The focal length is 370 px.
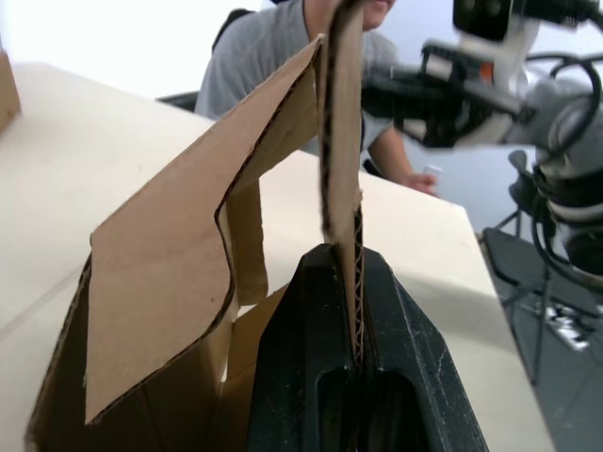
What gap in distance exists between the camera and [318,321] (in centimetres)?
6.4

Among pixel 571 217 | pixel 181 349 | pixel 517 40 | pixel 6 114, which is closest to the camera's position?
pixel 181 349

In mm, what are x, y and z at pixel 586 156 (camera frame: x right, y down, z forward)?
(208, -50, 267)

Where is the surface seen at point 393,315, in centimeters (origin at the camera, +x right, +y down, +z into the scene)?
(1.6, 1.6, 6.5)

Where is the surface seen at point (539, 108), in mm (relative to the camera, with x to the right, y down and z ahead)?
(168, -82, 259)

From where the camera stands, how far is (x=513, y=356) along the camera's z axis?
1.159 ft

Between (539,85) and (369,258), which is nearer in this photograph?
(369,258)

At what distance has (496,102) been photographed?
0.708 ft

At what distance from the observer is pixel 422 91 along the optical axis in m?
0.21

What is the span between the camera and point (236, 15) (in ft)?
2.97

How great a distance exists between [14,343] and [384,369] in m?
0.29

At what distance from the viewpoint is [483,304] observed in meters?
0.42

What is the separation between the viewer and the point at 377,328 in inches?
2.46

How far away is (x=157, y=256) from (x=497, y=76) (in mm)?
231

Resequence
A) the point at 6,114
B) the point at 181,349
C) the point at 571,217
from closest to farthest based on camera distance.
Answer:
the point at 181,349
the point at 571,217
the point at 6,114

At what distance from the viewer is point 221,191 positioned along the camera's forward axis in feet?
0.22

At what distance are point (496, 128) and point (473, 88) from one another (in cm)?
3.6

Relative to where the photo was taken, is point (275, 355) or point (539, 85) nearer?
point (275, 355)

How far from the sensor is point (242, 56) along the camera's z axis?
0.86 m

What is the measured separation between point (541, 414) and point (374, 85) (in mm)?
304

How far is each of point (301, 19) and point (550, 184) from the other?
71.7 cm

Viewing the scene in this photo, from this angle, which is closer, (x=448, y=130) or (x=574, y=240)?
(x=448, y=130)

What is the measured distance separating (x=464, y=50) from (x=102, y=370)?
24.5cm
